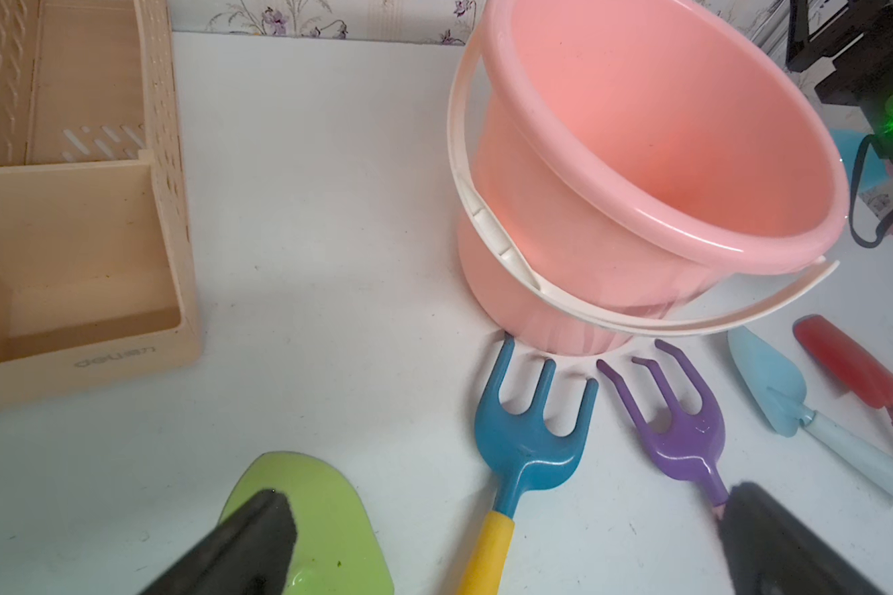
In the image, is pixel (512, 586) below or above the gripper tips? Below.
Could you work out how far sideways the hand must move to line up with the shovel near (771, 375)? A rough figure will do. 0.23 meters right.
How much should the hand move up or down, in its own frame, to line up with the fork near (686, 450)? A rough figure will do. 0.17 meters down.
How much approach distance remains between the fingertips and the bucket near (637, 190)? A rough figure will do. 0.11 meters.
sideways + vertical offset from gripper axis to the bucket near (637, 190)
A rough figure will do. 0.05 meters right, 0.03 meters up.
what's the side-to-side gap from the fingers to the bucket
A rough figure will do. 0.05 meters right.
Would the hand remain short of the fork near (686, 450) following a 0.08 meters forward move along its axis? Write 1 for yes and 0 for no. 1
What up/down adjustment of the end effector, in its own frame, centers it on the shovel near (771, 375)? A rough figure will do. 0.18 meters down.
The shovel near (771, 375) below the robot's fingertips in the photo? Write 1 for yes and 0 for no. 0.
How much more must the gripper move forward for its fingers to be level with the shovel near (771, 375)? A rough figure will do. 0.24 meters.
